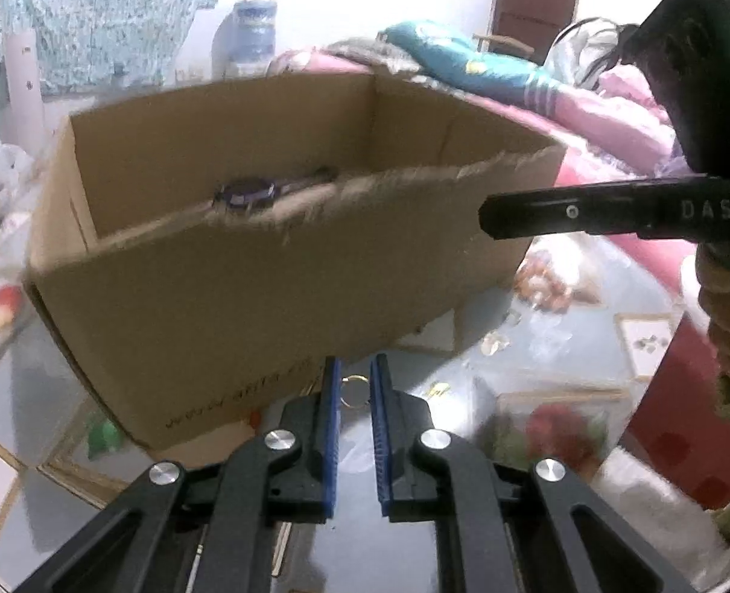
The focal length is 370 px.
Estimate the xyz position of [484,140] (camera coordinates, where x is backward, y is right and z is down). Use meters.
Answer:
(-0.265, 0.096, -0.123)

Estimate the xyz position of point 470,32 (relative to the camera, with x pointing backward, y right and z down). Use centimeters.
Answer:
(-238.1, 89.8, -214.5)

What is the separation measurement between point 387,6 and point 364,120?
2.384 metres

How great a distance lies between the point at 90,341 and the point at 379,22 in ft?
8.778

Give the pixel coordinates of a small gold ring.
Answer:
(353, 393)

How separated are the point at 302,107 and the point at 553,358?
295mm

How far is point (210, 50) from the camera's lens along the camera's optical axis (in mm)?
1638

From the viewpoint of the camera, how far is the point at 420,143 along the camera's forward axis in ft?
1.051

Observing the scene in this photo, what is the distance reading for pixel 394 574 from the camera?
124mm

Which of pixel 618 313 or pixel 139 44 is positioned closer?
pixel 618 313

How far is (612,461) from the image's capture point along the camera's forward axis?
17.0 centimetres

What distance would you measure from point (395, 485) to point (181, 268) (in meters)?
0.082

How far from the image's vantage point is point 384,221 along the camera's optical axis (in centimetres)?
14.2

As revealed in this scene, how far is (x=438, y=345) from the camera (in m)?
0.222

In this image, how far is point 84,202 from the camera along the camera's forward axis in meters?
0.208

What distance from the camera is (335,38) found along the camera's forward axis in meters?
1.955

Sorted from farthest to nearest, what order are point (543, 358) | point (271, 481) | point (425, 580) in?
point (543, 358)
point (425, 580)
point (271, 481)

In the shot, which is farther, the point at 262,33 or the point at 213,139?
the point at 262,33
